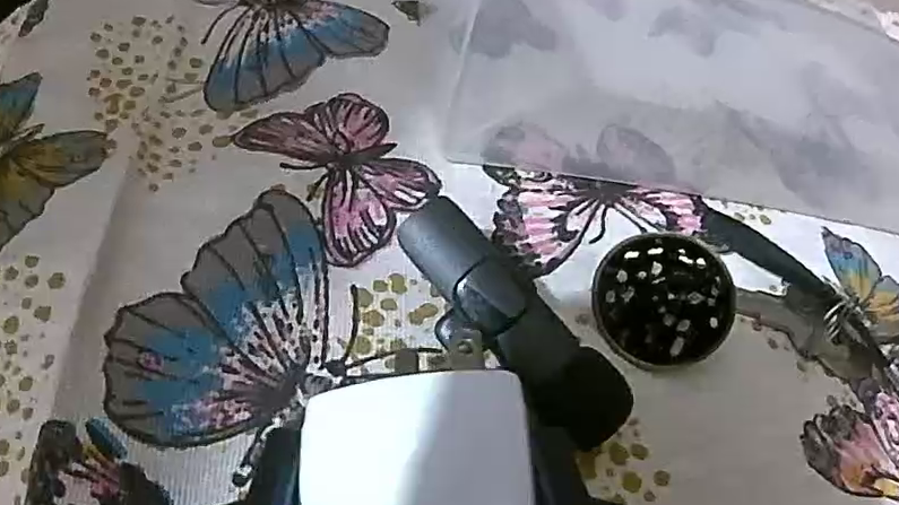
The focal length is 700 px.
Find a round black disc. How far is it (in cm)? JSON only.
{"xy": [663, 298], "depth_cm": 15.5}
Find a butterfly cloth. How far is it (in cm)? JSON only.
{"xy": [80, 245], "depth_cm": 14.3}
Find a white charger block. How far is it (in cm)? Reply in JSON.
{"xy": [414, 494], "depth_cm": 9.4}
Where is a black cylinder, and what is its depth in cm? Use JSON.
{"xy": [510, 324], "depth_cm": 13.7}
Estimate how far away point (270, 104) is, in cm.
18.7
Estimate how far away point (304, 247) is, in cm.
15.9
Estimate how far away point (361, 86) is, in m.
0.20
